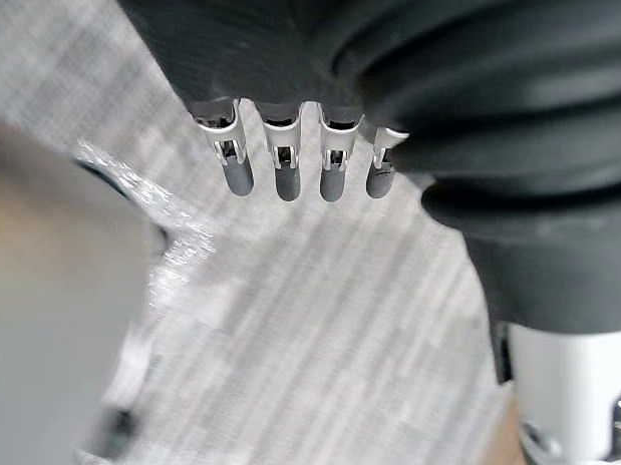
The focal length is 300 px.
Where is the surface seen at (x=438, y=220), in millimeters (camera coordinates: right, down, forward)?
(30, -3, 69)

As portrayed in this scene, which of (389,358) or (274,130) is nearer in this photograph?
(274,130)

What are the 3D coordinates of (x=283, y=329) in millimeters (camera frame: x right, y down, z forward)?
(-54, 194, 600)

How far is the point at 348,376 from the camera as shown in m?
0.658

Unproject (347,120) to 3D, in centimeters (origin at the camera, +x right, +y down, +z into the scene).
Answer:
(1.6, -4.7, 12.8)

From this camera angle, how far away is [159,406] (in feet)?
1.751

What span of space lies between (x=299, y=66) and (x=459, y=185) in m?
0.045

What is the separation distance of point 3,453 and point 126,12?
0.518 feet

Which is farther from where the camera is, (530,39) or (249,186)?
(249,186)

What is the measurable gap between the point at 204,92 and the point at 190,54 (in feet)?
0.056

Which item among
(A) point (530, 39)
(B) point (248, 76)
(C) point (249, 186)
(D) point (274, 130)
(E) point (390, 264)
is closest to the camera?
(A) point (530, 39)

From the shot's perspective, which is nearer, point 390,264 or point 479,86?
point 479,86

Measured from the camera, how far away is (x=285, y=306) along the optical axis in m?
0.598

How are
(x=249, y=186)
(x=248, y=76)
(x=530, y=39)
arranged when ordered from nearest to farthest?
(x=530, y=39) → (x=248, y=76) → (x=249, y=186)

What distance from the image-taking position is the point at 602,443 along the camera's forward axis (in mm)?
60

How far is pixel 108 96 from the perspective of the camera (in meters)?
0.504

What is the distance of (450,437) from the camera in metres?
0.784

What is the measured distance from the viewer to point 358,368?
665 mm

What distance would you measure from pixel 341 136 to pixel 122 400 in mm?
608

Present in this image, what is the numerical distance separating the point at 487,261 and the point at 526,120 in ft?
0.092

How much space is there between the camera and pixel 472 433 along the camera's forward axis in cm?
81.0

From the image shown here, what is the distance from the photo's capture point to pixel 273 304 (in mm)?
590

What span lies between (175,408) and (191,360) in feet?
0.297
